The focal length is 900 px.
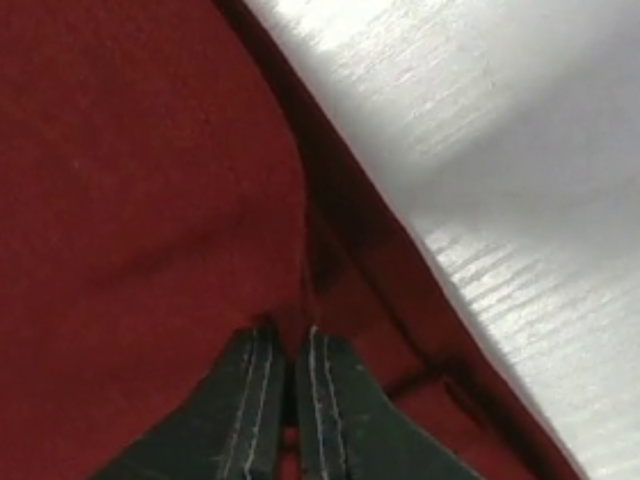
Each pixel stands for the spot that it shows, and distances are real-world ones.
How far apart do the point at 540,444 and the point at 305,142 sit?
0.074 metres

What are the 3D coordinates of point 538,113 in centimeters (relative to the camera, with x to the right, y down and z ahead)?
(3.7, -2.1, 15.2)

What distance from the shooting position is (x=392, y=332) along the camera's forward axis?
0.175 m

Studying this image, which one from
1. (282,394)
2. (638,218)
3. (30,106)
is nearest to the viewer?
(282,394)

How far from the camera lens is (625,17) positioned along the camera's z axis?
0.468 ft

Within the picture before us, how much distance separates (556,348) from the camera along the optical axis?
0.557 ft

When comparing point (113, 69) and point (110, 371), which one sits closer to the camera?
point (113, 69)

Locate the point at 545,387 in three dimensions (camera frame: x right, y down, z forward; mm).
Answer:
(43, 28, 174)

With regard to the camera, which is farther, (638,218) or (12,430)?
(12,430)

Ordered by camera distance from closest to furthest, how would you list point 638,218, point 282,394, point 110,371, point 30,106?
1. point 282,394
2. point 638,218
3. point 30,106
4. point 110,371

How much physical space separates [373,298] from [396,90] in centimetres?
4.0

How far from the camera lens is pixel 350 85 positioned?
15.9 centimetres

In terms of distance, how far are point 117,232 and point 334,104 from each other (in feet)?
0.175

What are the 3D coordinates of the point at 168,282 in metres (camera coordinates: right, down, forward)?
(-0.031, 0.009, 0.183)

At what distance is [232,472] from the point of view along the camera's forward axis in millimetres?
85

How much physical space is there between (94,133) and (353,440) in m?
0.102

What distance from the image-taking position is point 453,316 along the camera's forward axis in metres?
0.170

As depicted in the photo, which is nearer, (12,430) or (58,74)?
(58,74)

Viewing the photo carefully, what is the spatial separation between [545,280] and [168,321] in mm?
76

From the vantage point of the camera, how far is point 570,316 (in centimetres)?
16.6

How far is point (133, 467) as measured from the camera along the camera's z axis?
0.086 meters

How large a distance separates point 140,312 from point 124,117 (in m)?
0.042

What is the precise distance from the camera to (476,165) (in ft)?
0.522
